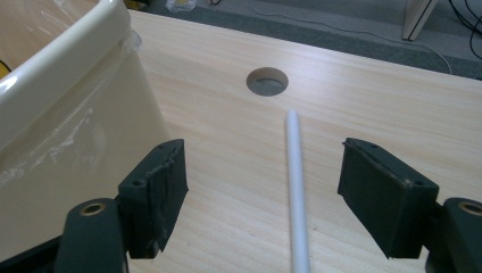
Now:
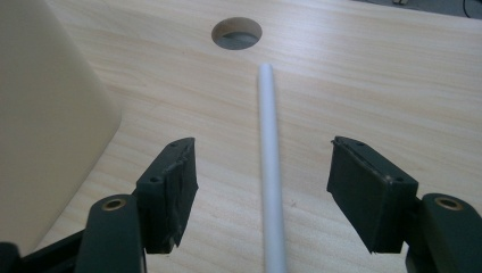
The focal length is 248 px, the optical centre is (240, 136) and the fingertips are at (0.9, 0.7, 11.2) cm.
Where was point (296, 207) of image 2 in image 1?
[317, 231]
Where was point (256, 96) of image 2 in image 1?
[284, 136]
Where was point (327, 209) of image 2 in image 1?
[343, 234]
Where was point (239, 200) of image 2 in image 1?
[271, 223]
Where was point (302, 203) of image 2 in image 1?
[322, 227]
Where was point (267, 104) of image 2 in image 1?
[294, 144]
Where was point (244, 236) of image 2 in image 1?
[276, 252]
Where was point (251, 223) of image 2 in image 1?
[282, 242]
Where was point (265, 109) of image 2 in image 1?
[292, 148]
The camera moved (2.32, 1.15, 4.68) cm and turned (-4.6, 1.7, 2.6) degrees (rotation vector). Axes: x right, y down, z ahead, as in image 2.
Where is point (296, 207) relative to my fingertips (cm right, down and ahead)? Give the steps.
Same point in image 1: (317, 231)
Lens distortion: small
Without the rotation = (317, 231) rotated by (4.6, -1.7, -2.6) degrees = (311, 205)
Parallax in x = 311 − 296 = 15 px
Pixels from centre = 311 − 240 = 71 px
Depth = (focal length × move right − pixels from centre × move ahead) ÷ parallax = (248 × 2.32 − 71 × 4.68) ÷ 15 = (575.36 − 332.28) ÷ 15 = 243.08 ÷ 15 = 16.2 cm
Right of the camera = (x − centre x) × depth ÷ focal length = (296 − 240) × 16.2 ÷ 248 = 3.7 cm
Down from the camera = (y − centre y) × depth ÷ focal length = (207 − 136) × 16.2 ÷ 248 = 4.6 cm
From the fingertips = (right, down, depth) − fingertips = (3.7, 4.6, 16.2) − (0.9, 0.7, 11.2) = (2.8, 3.9, 5.0) cm
If I closed now, would that point be between the fingertips? no
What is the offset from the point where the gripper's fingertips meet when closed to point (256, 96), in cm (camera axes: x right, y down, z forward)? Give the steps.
Same point in image 1: (284, 136)
Lens distortion: small
Without the rotation = (284, 136) rotated by (4.6, -1.7, -2.6) degrees = (276, 114)
Parallax in x = 276 − 256 = 20 px
Pixels from centre = 276 − 240 = 36 px
Depth = (focal length × move right − pixels from centre × move ahead) ÷ parallax = (248 × 2.32 − 36 × 4.68) ÷ 20 = (575.36 − 168.48) ÷ 20 = 406.88 ÷ 20 = 20.3 cm
Right of the camera = (x − centre x) × depth ÷ focal length = (256 − 240) × 20.3 ÷ 248 = 1.3 cm
Down from the camera = (y − centre y) × depth ÷ focal length = (96 − 136) × 20.3 ÷ 248 = -3.3 cm
From the fingertips = (right, down, depth) − fingertips = (1.3, -3.3, 20.3) − (0.9, 0.7, 11.2) = (0.4, -4.0, 9.1) cm
If I closed now, would that point be between the fingertips? no
